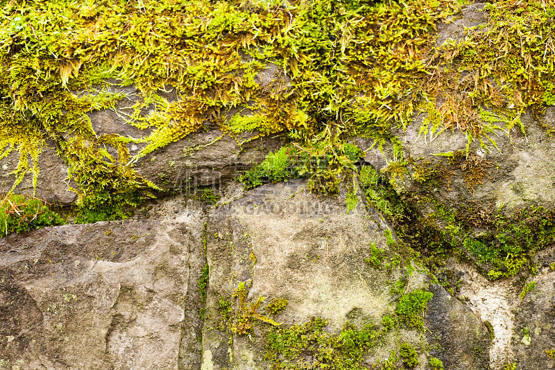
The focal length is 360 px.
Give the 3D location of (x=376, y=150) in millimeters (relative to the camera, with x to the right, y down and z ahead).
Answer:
(709, -249, 2572)

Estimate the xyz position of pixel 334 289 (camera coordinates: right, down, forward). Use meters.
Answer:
(0.37, 0.69, 2.37)

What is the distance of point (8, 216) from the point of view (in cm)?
241

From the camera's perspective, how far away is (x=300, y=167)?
101 inches

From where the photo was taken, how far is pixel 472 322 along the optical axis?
8.07 feet

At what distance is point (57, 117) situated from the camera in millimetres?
2473

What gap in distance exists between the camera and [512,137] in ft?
8.07

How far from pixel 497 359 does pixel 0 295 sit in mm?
3382

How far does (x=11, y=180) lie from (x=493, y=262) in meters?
3.44

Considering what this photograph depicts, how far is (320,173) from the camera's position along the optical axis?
2541 millimetres

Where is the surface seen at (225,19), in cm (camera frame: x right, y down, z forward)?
(-35, -111, 240)

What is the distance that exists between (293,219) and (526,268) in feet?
5.55

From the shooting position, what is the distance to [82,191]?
257cm

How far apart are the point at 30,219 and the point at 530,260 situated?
11.5 feet

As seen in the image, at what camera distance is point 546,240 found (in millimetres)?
2521

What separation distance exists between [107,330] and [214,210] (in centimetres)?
104

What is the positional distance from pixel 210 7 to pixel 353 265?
78.1 inches

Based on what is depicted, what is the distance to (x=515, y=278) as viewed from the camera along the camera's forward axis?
256 cm
